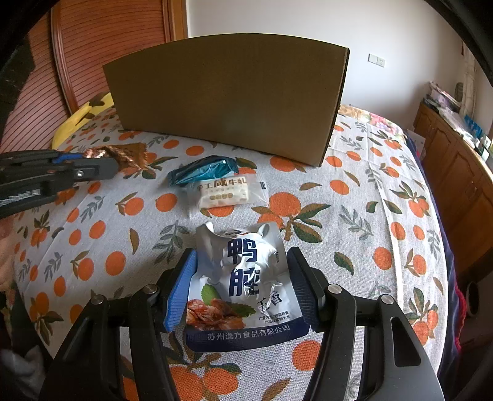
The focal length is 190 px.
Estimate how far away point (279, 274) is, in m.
0.105
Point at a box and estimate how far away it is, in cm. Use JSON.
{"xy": [228, 96], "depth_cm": 15.7}
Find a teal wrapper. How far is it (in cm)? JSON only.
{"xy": [202, 170], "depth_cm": 15.8}
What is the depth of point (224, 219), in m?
0.144
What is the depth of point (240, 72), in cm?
13.4
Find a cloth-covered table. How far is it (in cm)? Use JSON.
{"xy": [370, 216], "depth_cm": 14.3}
